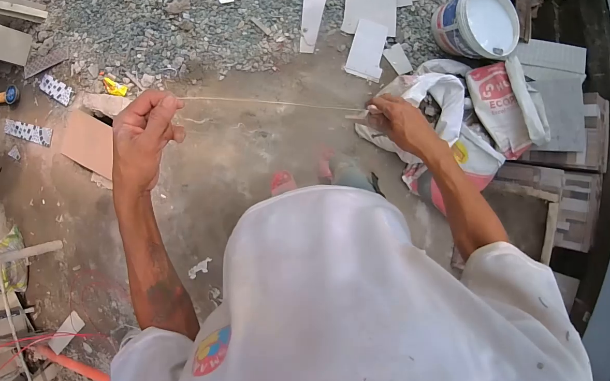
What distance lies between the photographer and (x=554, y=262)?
1.054m

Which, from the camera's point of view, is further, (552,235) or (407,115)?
(552,235)

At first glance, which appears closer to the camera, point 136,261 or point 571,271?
point 136,261

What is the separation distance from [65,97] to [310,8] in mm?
1270

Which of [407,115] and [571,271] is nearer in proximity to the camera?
[407,115]

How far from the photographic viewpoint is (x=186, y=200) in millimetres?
1394

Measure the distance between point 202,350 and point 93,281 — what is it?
158.4 centimetres

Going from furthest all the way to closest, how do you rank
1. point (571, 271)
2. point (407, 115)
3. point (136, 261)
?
point (571, 271), point (407, 115), point (136, 261)

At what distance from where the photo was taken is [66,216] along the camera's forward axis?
131.4cm

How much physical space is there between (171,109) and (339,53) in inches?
48.57

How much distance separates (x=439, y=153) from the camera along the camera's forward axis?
17.49 inches

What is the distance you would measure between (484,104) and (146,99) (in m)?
1.316

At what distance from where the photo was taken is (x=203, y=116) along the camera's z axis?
53.66 inches

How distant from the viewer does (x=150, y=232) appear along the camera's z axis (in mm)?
348

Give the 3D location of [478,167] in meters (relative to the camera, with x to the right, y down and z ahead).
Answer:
(0.694, -0.085, 1.145)

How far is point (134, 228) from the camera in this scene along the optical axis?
326mm

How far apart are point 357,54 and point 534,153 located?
3.139ft

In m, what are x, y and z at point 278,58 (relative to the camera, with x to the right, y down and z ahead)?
(-0.123, -0.591, 1.344)

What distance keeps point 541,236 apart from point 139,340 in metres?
1.450

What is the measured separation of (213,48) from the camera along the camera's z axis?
1.285 meters

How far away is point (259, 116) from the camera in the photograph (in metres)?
1.372

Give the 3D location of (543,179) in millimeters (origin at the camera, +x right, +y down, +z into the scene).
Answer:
(1060, -34, 1130)

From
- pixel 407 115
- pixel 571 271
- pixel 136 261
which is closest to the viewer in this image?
pixel 136 261
